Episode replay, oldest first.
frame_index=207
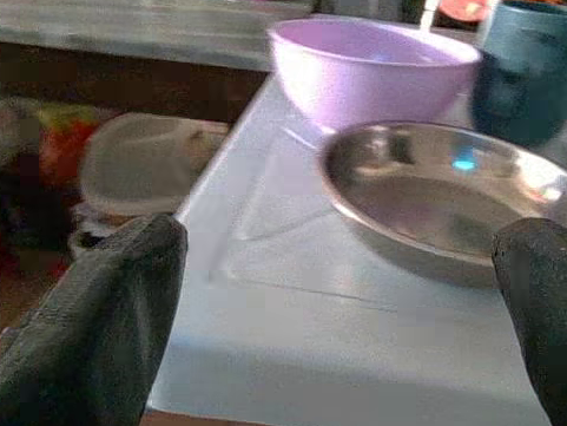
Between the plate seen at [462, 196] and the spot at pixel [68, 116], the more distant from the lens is the spot at pixel [68, 116].
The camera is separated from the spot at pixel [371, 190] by 254 millimetres.
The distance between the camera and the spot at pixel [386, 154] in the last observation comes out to 271 millimetres.
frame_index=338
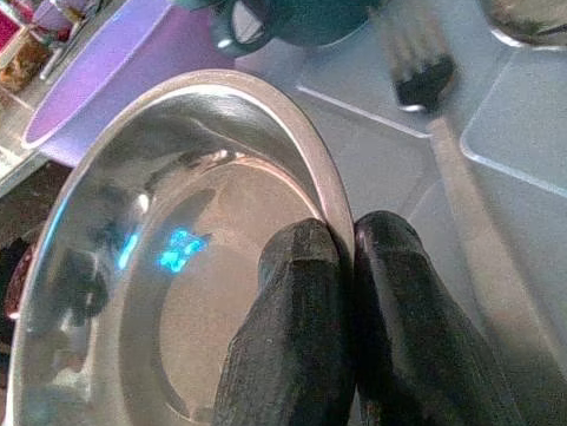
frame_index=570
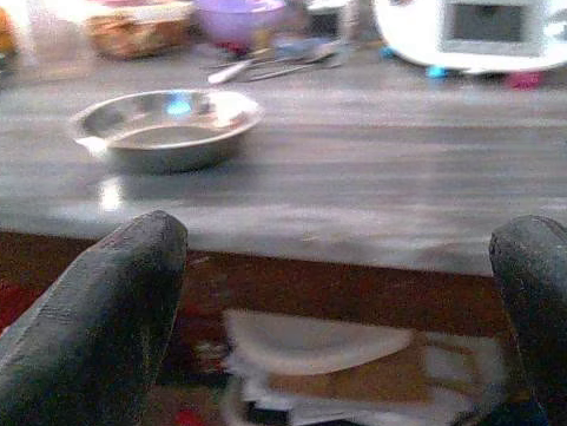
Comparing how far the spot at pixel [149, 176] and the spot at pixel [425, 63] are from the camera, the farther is the spot at pixel [425, 63].
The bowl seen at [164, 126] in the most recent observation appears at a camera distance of 409 millimetres.
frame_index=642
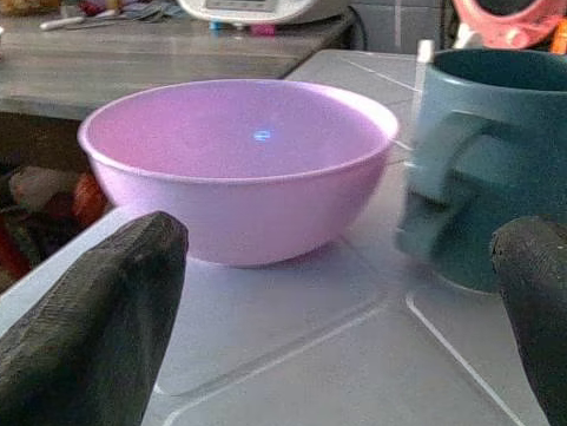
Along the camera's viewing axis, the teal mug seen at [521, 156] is 160 millimetres out.
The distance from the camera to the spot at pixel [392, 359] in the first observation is 162 millimetres.
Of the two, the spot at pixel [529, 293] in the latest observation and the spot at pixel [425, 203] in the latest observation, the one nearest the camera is the spot at pixel [529, 293] in the latest observation.
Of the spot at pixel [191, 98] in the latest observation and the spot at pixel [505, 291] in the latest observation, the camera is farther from the spot at pixel [191, 98] in the latest observation.
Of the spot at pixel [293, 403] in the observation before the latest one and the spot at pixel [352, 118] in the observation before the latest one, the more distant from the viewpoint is the spot at pixel [293, 403] in the observation before the latest one.
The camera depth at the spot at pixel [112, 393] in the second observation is 170 millimetres.
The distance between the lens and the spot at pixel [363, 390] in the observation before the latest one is 720 millimetres.
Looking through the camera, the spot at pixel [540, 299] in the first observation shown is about 79 millimetres away.
